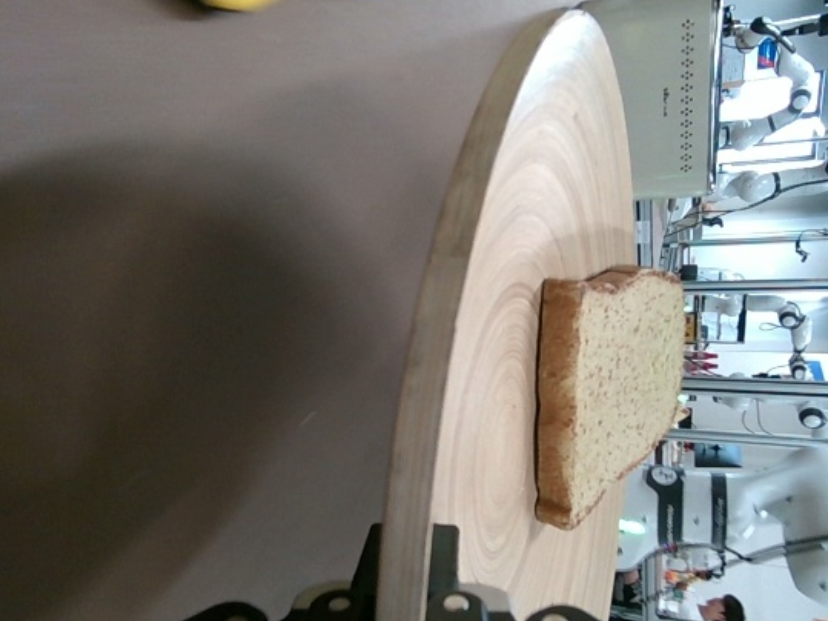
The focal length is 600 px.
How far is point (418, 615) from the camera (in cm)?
10.5
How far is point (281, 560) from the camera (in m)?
0.263
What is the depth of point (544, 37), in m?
0.163
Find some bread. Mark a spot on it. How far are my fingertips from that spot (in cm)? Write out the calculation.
Where the fingertips would meet: at (411, 582), depth: about 16.4 cm
Bread: at (609, 374), depth: about 28.0 cm
Ahead = object depth - fingertip depth = 28.0 - 16.4 = 11.6 cm
Right of the fingertips: about 8.6 cm
Down from the fingertips: about -5.4 cm
Straight-line distance = sqrt(ahead^2 + right^2 + down^2) = sqrt(11.6^2 + 8.6^2 + (-5.4)^2) = 15.4 cm
